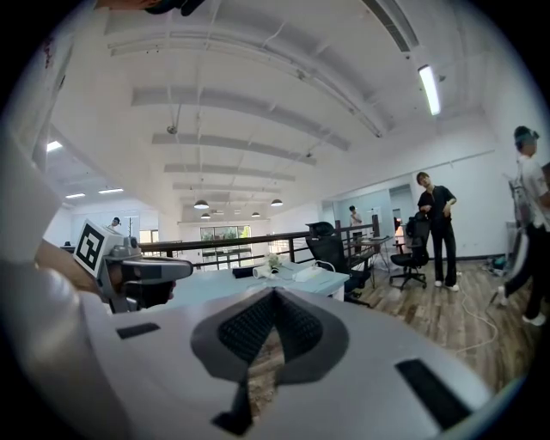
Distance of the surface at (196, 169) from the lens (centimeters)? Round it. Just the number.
411
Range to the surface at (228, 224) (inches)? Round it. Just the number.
246
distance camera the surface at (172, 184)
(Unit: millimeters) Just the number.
4545
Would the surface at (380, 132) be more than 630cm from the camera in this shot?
No
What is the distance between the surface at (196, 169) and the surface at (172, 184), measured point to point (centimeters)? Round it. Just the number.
161
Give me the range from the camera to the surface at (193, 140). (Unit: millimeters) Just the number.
2832
